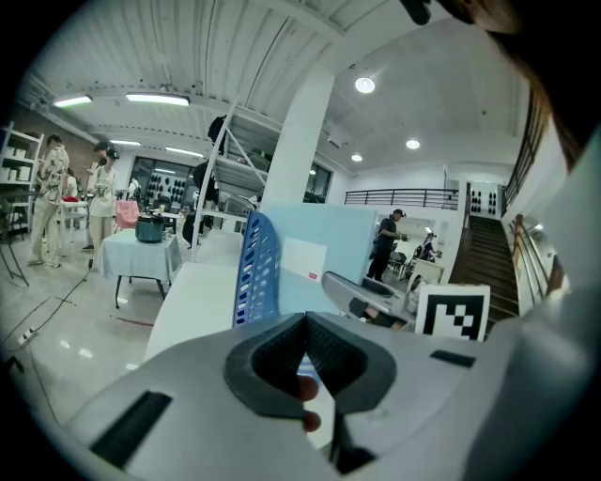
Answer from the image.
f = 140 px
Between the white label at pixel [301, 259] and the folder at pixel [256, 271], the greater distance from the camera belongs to the folder.
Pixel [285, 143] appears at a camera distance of 916mm.
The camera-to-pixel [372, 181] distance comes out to 6223mm.
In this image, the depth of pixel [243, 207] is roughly 1612mm.
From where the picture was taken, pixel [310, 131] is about 942mm away.
